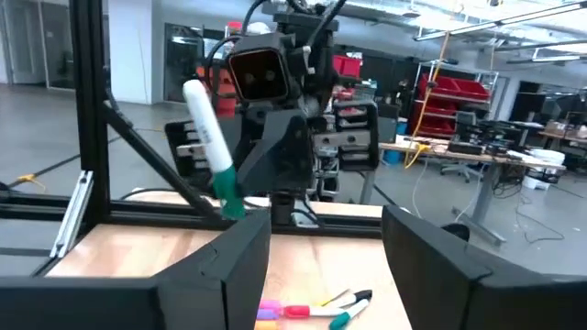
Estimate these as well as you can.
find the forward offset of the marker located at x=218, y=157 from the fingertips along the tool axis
approx. 6.2 centimeters
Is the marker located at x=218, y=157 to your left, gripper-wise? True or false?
true
